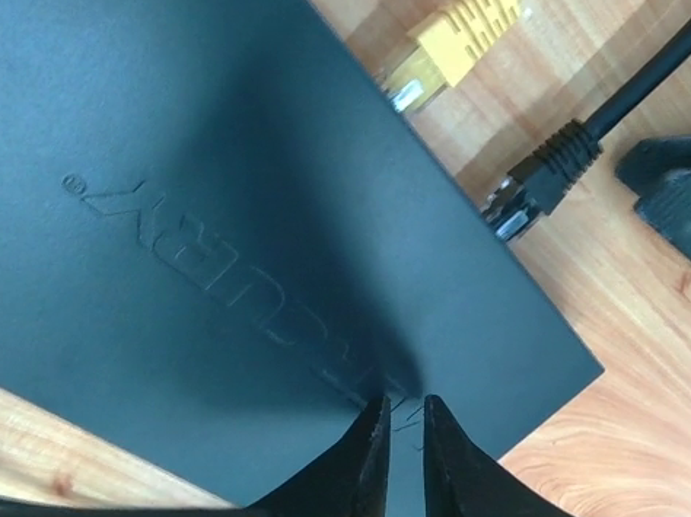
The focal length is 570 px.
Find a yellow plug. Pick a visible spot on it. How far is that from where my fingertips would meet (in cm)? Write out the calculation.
Where the fingertips would meet: pixel (404, 408), depth ≈ 14.9 cm
Yellow plug: pixel (443, 48), depth ≈ 11.4 cm
Ahead = object depth − fingertip depth = 11.4 − 14.9 = -3.5 cm
Right of the fingertips ≈ 0.8 cm
Down from the fingertips ≈ -7.7 cm
Straight-line distance = √(ahead² + right² + down²) = √((-3.5)² + 0.8² + (-7.7)²) = 8.5 cm
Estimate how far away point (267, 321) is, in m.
0.126
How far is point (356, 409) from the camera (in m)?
0.146
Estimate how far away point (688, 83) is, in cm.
15.7
